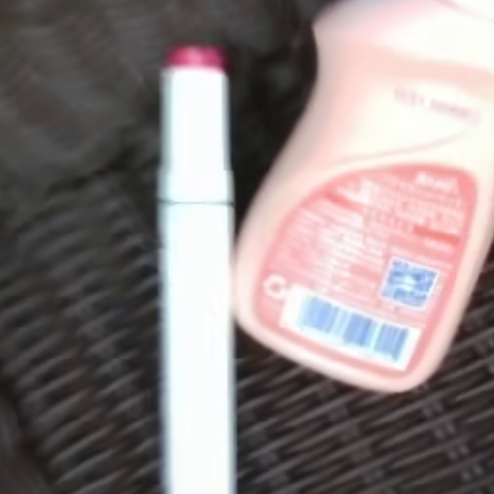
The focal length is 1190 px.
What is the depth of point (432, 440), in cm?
30.0
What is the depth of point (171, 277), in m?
0.287
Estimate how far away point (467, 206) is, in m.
0.258
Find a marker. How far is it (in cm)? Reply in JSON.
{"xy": [197, 296], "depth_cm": 28.5}
